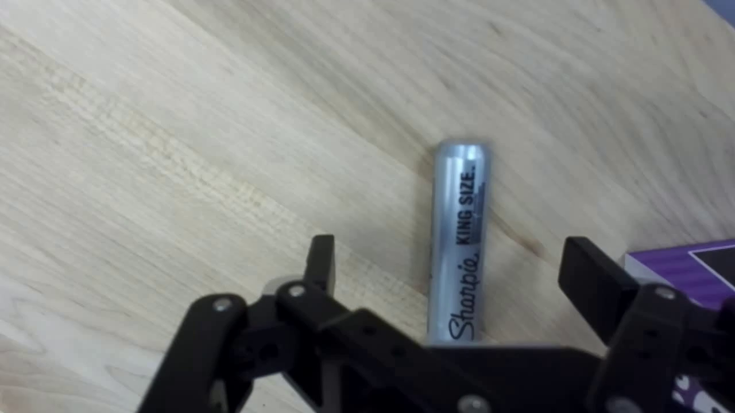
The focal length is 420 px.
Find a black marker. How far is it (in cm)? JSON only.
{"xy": [459, 247], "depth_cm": 15.7}
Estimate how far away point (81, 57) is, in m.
0.158
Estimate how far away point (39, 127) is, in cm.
16.5
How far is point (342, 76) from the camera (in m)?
0.158
